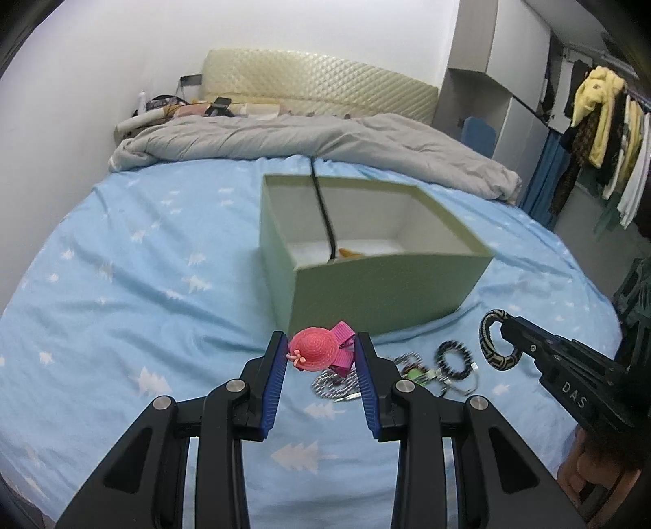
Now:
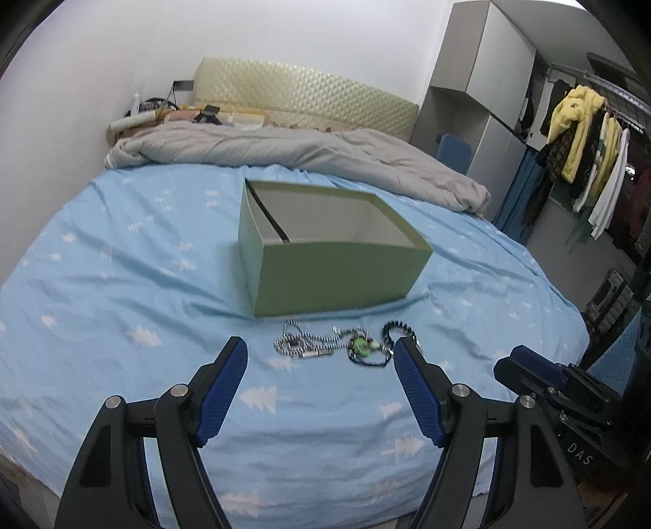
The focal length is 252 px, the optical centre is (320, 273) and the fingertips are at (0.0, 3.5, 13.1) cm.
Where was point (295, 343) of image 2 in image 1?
[337, 382]
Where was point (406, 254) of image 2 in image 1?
[465, 263]
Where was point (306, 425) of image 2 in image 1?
[355, 486]
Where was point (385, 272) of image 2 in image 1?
[442, 286]
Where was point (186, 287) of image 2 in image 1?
[198, 314]
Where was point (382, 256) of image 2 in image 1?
[442, 269]
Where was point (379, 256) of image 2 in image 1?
[438, 269]
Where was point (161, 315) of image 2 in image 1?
[168, 353]
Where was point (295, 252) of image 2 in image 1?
[336, 272]
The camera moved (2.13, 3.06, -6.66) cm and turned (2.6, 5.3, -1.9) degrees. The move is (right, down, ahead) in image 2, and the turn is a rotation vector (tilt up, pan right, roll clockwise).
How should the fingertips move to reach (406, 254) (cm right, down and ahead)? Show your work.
In image 1: (465, 263)
Lens distortion: too large to triangulate
Depth ≈ 31.7 cm
Right of the camera ≈ 11.3 cm
Down from the camera ≈ -2.4 cm
From the fingertips = (right, down, depth) - fingertips = (11.3, -2.4, 31.7) - (0.0, 3.5, 13.1) = (11.3, -5.9, 18.6) cm
Would closing now pinch that exact spot? no
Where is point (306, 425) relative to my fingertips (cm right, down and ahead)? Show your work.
In image 1: (355, 486)
Lens distortion: too large to triangulate
Depth ≈ 20.2 cm
Right of the camera ≈ -1.3 cm
Down from the camera ≈ 14.2 cm
From the fingertips = (right, down, depth) - fingertips = (-1.3, 14.2, 20.2) - (0.0, 3.5, 13.1) = (-1.3, 10.7, 7.1) cm
Would closing now pinch that exact spot? no
